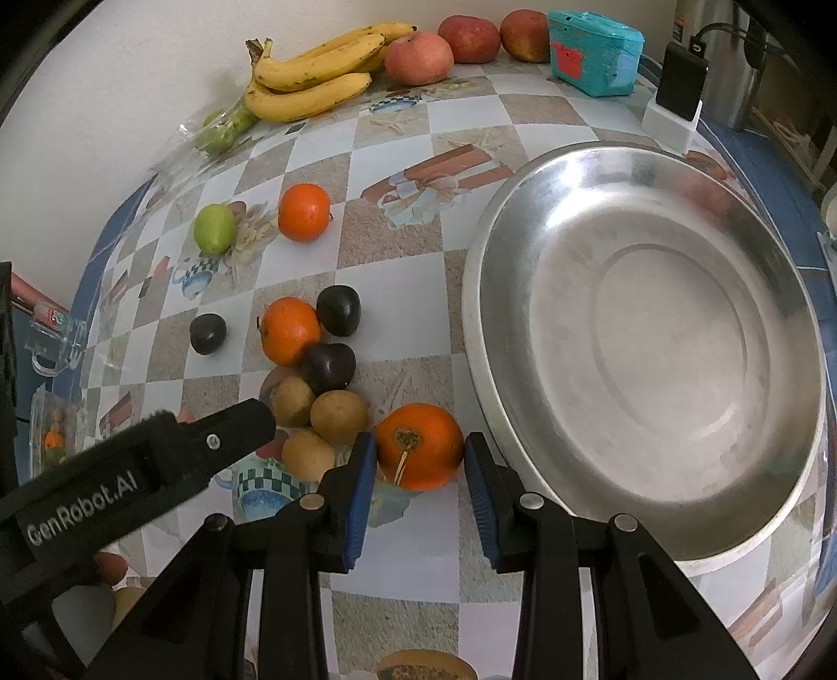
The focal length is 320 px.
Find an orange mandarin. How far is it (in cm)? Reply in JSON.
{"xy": [419, 446], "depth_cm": 11.3}
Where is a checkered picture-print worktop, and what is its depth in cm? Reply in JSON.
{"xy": [419, 272], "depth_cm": 17.4}
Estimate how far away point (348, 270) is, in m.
0.19
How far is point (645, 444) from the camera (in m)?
0.12
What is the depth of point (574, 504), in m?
0.11
